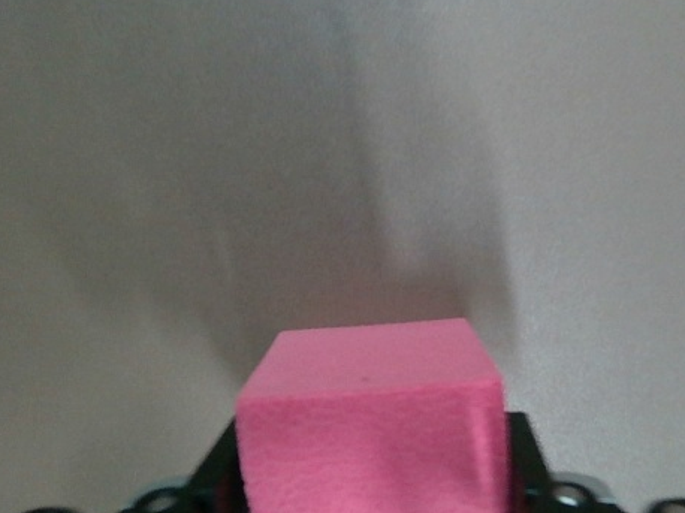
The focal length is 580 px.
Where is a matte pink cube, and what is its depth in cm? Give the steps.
Location: (374, 452)
Edge pixels: (240, 465), (506, 446)
Size in the image = √((506 - 240)² + (465 - 446)²) = 267 px
Actual size ≈ 5.7 cm
Distance = focal length · actual size / size in the image = 580 · 5.7 / 267 = 12.4 cm
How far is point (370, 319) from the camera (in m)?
0.185
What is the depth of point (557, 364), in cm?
19.1
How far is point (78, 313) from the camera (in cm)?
17.8
